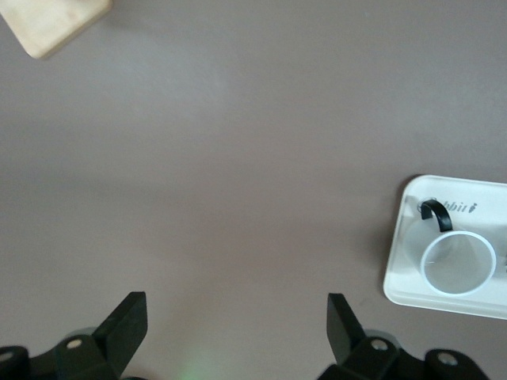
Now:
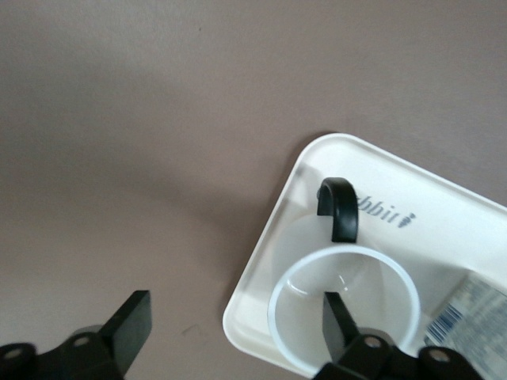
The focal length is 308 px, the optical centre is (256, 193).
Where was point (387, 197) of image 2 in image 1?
[457, 199]
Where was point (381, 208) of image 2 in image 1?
[455, 205]
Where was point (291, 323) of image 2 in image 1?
[429, 277]
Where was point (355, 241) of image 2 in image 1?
[452, 229]
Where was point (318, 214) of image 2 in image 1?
[423, 219]
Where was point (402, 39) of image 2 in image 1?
[440, 119]
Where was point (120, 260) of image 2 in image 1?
[317, 273]
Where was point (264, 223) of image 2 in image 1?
[392, 231]
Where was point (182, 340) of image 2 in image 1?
[361, 309]
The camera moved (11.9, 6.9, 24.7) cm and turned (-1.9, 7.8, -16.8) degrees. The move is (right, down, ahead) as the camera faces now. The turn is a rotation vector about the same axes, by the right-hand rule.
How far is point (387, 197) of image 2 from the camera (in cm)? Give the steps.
Match in image 1: (457, 199)
Lens distortion: small
Corrected for the turn = (457, 199) rotated by (1.9, -7.8, 16.8) degrees = (394, 237)
Shift in y = 237 − 197 = 40 px
Pixels from centre = 237 − 193 = 44 px
Depth = (focal length × move down − pixels from centre × move ahead) ÷ shift = (308 × 6.9 − 44 × 24.7) ÷ 40 = (2125.2 − 1086.8) ÷ 40 = 1038.4 ÷ 40 = 26.0 cm
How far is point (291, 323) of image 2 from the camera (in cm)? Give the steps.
Match in image 1: (429, 277)
Lens distortion: small
Corrected for the turn = (429, 277) rotated by (1.9, -7.8, 16.8) degrees = (349, 299)
Shift in x = 349 − 291 = 58 px
Pixels from centre = 349 − 256 = 93 px
Depth = (focal length × move right − pixels from centre × move ahead) ÷ shift = (308 × 11.9 − 93 × 24.7) ÷ 58 = (3665.2 − 2297.1) ÷ 58 = 1368.1 ÷ 58 = 23.6 cm
